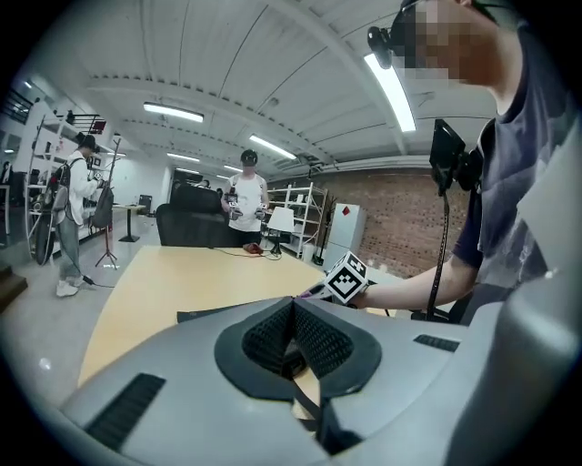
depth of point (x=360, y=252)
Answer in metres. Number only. 2.847
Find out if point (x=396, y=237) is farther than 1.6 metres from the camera yes
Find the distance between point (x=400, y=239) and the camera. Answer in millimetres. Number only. 2234
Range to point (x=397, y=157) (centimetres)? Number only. 203.1
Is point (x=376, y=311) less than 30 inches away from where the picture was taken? yes
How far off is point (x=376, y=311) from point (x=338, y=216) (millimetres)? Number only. 2395
